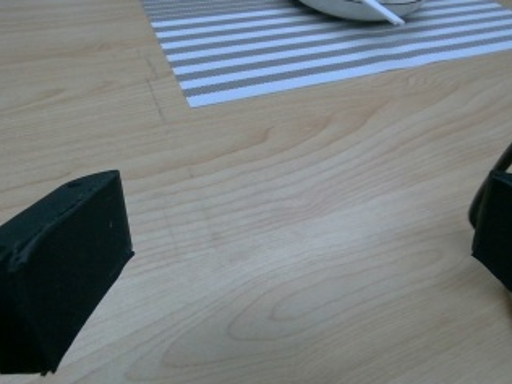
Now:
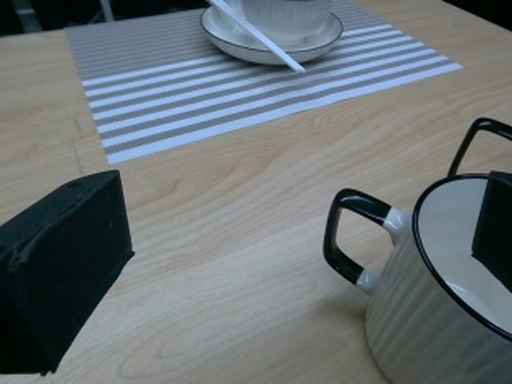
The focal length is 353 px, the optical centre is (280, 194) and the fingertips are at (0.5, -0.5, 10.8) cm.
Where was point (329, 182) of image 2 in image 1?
[437, 144]
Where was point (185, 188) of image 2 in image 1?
[277, 138]
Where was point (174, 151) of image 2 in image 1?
[259, 99]
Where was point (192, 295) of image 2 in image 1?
[301, 253]
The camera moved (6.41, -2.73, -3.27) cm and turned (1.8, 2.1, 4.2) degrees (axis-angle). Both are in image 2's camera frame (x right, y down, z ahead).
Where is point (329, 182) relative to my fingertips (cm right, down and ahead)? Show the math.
Same point in image 1: (437, 144)
Lens distortion: small
With the camera's turn undone = (437, 144) rotated by (-1.8, -2.1, -4.2) degrees = (418, 145)
Disparity in x = 418 - 329 = 89 px
Pixels from centre = 418 - 280 = 138 px
Depth = (focal length * move right - pixels from centre * move ahead) / disparity = (353 * 6.41 - 138 * (-3.27)) / 89 = (2262.73 - (-451.26)) / 89 = 2713.99 / 89 = 30.5 cm
Right of the camera = (x - centre x) * depth / focal length = (329 - 280) * 30.5 / 353 = 4.2 cm
Down from the camera = (y - centre y) * depth / focal length = (182 - 194) * 30.5 / 353 = -1.0 cm
From the fingertips = (right, down, depth) - fingertips = (4.2, -1.0, 30.5) - (0.5, -0.5, 10.8) = (3.7, -0.5, 19.7) cm
Between the fingers? no
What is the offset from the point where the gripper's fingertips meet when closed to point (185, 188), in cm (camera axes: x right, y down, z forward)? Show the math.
Same point in image 1: (277, 138)
Lens distortion: small
With the camera's turn undone = (277, 138) rotated by (-1.8, -2.1, -4.2) degrees = (260, 150)
Disparity in x = 260 - 185 = 75 px
Pixels from centre = 260 - 280 = -20 px
Depth = (focal length * move right - pixels from centre * move ahead) / disparity = (353 * 6.41 - (-20) * (-3.27)) / 75 = (2262.73 - 65.4) / 75 = 2197.33 / 75 = 29.3 cm
Right of the camera = (x - centre x) * depth / focal length = (185 - 280) * 29.3 / 353 = -7.9 cm
Down from the camera = (y - centre y) * depth / focal length = (188 - 194) * 29.3 / 353 = -0.5 cm
From the fingertips = (right, down, depth) - fingertips = (-7.9, -0.5, 29.3) - (0.5, -0.5, 10.8) = (-8.4, 0.0, 18.5) cm
Between the fingers? no
